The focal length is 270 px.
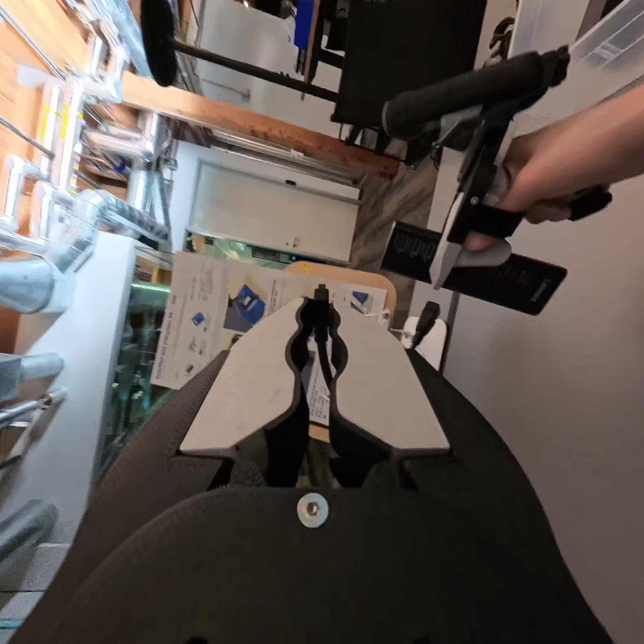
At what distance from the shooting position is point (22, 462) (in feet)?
7.946

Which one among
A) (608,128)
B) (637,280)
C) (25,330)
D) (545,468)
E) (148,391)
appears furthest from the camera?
(148,391)

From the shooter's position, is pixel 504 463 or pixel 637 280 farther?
pixel 637 280

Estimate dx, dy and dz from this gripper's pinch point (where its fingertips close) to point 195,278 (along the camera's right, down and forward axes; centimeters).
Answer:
(-25.8, -7.9, 40.7)

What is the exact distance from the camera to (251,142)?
4.193m

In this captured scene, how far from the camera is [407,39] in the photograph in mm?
834

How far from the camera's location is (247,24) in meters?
4.330

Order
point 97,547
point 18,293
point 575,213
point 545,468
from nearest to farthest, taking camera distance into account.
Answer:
point 97,547 → point 575,213 → point 545,468 → point 18,293

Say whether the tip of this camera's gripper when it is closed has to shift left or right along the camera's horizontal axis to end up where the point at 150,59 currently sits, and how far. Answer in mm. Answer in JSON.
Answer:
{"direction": "left", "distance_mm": 896}

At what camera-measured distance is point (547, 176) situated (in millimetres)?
197

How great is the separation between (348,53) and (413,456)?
1.181 m

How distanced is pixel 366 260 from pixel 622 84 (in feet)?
10.412

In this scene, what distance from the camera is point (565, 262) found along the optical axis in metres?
0.340

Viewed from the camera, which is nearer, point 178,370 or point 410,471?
point 410,471

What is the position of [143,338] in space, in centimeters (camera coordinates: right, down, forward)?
(-266.6, 24.3, 403.3)

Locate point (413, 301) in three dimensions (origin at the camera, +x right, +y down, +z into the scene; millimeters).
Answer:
(232, -53, 688)

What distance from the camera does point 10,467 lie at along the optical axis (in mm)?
2410

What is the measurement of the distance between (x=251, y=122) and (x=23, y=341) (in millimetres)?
2866

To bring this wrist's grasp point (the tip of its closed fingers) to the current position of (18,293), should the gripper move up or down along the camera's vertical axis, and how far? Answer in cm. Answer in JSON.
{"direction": "up", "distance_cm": 19.6}

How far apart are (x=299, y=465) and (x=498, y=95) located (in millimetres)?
668

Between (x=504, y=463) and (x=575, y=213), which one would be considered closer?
(x=504, y=463)

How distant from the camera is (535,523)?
0.169 feet

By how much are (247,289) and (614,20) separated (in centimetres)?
55.2

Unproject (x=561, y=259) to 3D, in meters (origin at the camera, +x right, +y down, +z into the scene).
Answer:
(0.306, -0.079, 0.345)

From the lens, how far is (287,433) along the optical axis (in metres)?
0.069

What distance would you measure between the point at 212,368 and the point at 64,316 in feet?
10.673

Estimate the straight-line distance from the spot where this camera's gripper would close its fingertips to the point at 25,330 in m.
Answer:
3.431
